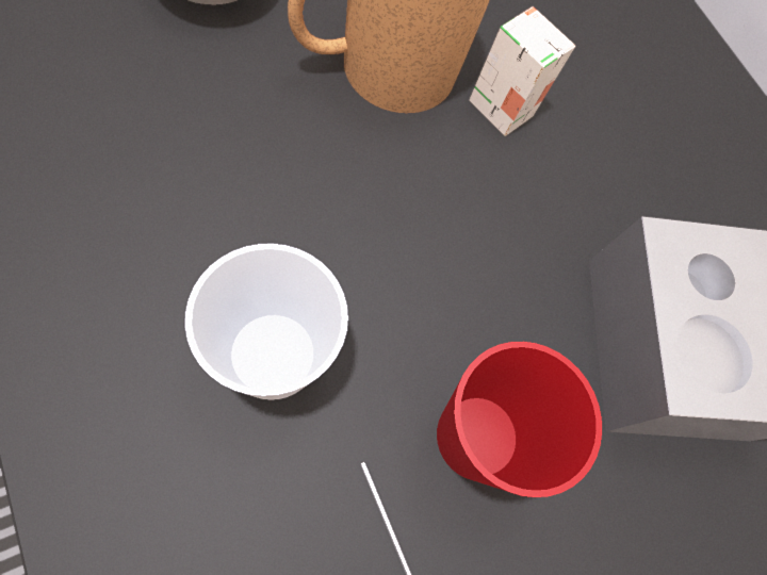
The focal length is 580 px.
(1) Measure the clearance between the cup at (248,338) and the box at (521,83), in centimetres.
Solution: 20 centimeters
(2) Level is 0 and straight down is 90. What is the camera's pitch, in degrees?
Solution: 67°
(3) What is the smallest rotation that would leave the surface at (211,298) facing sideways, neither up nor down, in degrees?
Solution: 9°
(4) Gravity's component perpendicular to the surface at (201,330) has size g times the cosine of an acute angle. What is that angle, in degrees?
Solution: 81°
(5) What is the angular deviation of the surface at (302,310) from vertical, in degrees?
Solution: 9°
